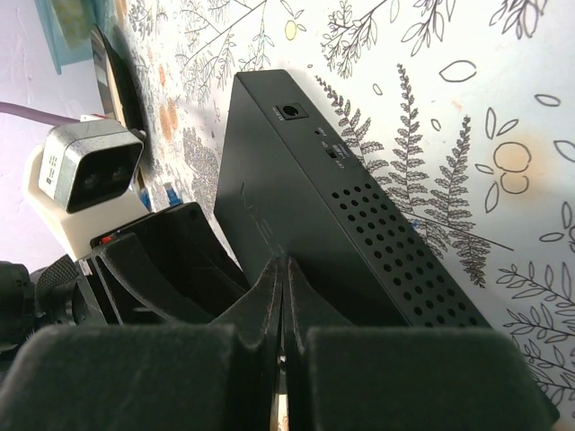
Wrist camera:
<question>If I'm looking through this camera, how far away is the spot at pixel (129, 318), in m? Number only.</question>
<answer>0.183</answer>
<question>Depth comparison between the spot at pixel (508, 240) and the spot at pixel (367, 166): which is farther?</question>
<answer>spot at pixel (367, 166)</answer>
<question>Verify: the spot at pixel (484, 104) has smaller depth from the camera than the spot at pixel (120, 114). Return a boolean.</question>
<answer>true</answer>
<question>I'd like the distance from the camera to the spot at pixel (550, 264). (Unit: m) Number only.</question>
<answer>0.086</answer>
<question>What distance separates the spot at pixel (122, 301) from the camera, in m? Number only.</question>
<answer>0.181</answer>
